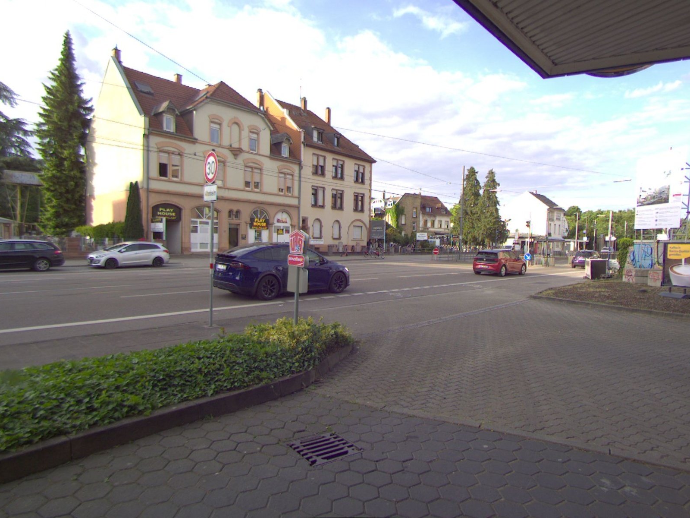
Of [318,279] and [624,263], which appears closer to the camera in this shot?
[318,279]

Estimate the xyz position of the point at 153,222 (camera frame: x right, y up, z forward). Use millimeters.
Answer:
(-14375, 2656, 32251)

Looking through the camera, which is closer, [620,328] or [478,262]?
[620,328]

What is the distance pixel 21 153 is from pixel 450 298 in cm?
8113

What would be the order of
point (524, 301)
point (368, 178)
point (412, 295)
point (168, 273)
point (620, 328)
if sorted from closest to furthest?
1. point (620, 328)
2. point (524, 301)
3. point (412, 295)
4. point (168, 273)
5. point (368, 178)

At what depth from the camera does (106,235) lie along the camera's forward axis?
33516 mm

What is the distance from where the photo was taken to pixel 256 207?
4107 centimetres

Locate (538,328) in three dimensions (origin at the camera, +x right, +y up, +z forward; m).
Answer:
(3.87, -1.32, 8.39)

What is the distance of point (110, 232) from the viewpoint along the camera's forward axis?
109ft

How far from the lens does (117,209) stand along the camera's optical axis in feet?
117

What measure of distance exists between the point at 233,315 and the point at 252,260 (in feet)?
10.4

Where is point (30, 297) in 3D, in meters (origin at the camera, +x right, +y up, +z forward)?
(-8.14, -0.96, 11.13)

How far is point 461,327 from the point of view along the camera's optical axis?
8640 millimetres

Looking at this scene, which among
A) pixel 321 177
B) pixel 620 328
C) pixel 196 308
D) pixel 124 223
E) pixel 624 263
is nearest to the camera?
pixel 620 328

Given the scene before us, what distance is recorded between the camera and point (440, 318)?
9767 mm

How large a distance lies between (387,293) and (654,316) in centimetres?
756

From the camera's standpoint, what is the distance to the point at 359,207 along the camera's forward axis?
5274cm

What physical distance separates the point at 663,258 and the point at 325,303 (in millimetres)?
10018

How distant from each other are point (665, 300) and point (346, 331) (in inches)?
321

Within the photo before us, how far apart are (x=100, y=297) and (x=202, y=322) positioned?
15.2ft

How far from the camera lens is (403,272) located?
22.3 metres

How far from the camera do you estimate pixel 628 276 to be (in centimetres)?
1848

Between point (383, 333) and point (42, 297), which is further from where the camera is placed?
point (42, 297)
